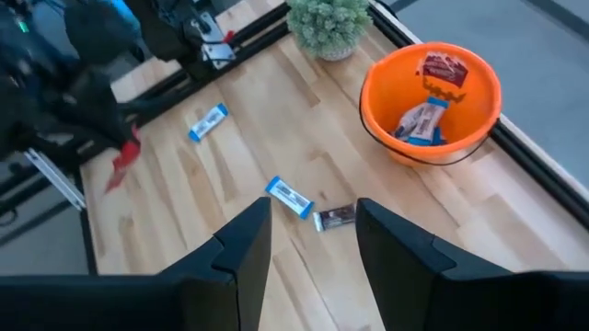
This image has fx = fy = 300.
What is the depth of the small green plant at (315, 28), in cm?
54.3
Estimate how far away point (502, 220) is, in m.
0.43
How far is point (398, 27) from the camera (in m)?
0.59
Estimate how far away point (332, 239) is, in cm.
48.6
